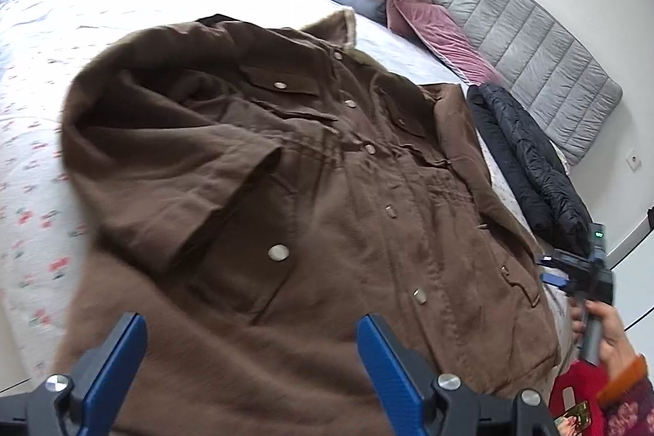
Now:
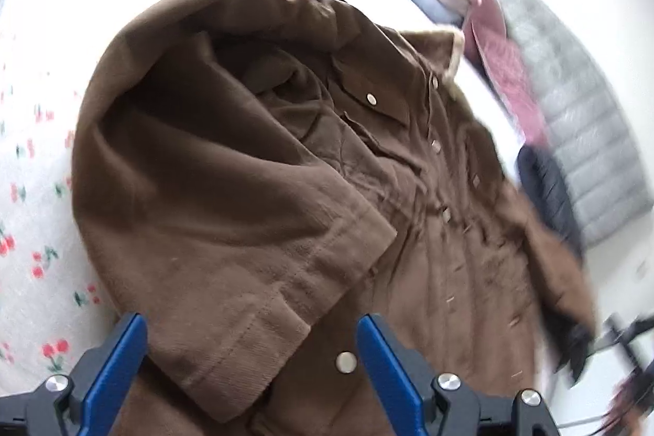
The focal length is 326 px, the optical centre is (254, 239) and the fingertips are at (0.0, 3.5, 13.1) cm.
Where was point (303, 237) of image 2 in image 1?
[207, 162]
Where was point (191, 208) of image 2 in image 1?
[137, 165]
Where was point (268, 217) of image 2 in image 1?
[183, 157]
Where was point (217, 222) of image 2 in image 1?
[153, 169]
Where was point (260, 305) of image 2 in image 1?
[180, 199]
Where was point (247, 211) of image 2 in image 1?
[170, 157]
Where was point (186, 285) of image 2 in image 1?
[134, 199]
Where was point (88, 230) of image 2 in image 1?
[76, 180]
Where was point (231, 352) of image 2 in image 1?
[159, 222]
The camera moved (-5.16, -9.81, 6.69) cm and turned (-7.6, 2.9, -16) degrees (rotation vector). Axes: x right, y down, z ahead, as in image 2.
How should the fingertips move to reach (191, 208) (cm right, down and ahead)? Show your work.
In image 1: (137, 165)
Lens distortion: too large to triangulate
Depth ≈ 15.6 cm
Right of the camera = (x - centre x) · depth / focal length = (191 - 254) · 15.6 / 326 = -3.0 cm
Down from the camera = (y - centre y) · depth / focal length = (208 - 239) · 15.6 / 326 = -1.5 cm
From the fingertips = (right, down, depth) - fingertips = (-3.0, -1.5, 15.6) - (0.0, 3.5, 13.1) = (-3.0, -5.0, 2.5) cm
Between the fingers? no
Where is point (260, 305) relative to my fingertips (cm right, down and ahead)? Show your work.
In image 1: (180, 199)
Lens distortion: small
Corrected for the turn = (180, 199) rotated by (7.6, -2.9, 16) degrees = (181, 132)
Shift in y = 132 - 305 = -173 px
Pixels from centre = 132 - 239 = -107 px
Depth = (focal length · move down - pixels from centre · move ahead) / shift = (326 · (-9.81) - (-107) · 6.69) / (-173) = (-3198.06 - (-715.83)) / (-173) = -2482.23 / (-173) = 14.3 cm
Right of the camera = (x - centre x) · depth / focal length = (260 - 254) · 14.3 / 326 = 0.3 cm
Down from the camera = (y - centre y) · depth / focal length = (305 - 239) · 14.3 / 326 = 2.9 cm
From the fingertips = (right, down, depth) - fingertips = (0.3, 2.9, 14.3) - (0.0, 3.5, 13.1) = (0.3, -0.6, 1.2) cm
Between the fingers? maybe
